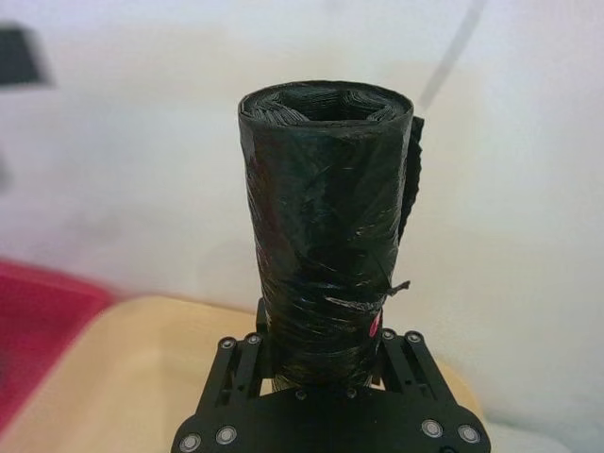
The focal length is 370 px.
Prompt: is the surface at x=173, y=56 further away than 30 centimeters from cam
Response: No

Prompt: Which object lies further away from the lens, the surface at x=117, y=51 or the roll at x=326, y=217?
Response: The surface at x=117, y=51

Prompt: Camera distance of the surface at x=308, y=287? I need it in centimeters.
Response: 10.2 centimeters

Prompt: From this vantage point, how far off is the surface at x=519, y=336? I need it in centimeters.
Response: 31.9 centimeters

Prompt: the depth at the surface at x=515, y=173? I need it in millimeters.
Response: 234 millimeters

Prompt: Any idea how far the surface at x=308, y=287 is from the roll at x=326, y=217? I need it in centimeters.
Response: 2.3 centimeters

